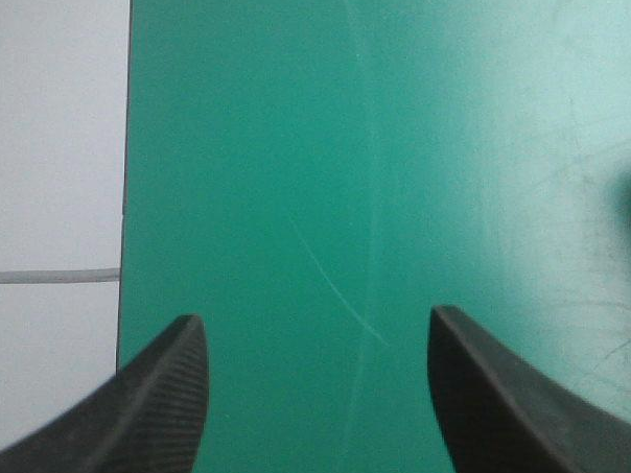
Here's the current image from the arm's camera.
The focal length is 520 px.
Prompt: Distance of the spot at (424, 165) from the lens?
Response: About 12.6 inches from the camera.

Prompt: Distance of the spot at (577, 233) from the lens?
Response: About 11.5 inches from the camera.

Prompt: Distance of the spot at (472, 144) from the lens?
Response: About 12.3 inches from the camera.

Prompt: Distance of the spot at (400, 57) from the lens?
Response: About 13.0 inches from the camera.

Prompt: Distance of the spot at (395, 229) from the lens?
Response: About 12.8 inches from the camera.

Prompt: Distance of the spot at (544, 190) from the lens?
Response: About 11.7 inches from the camera.

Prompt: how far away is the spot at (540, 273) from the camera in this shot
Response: It's 11.7 inches away.

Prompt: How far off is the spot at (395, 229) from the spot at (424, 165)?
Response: I'd say 1.7 inches.

